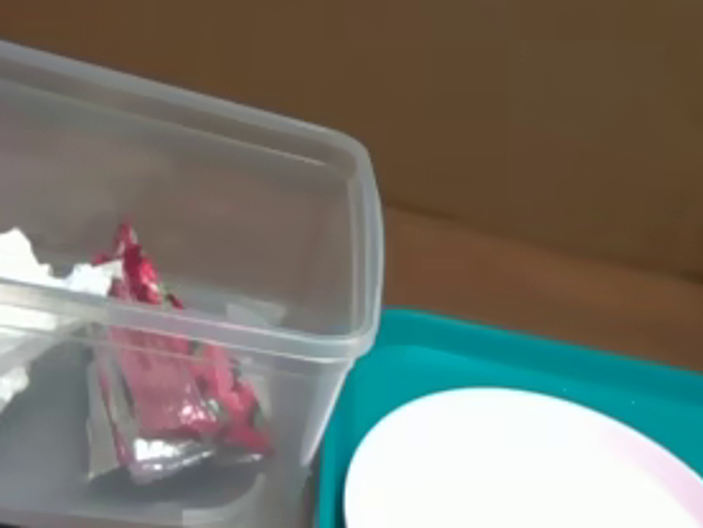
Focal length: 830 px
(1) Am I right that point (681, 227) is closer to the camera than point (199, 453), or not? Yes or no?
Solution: No
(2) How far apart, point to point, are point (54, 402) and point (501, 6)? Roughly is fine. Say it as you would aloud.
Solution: Sixteen inches
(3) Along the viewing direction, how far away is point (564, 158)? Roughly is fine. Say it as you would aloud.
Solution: Twenty-four inches
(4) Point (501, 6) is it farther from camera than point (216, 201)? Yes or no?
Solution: Yes
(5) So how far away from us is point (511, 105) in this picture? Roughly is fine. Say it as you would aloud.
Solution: Twenty-three inches
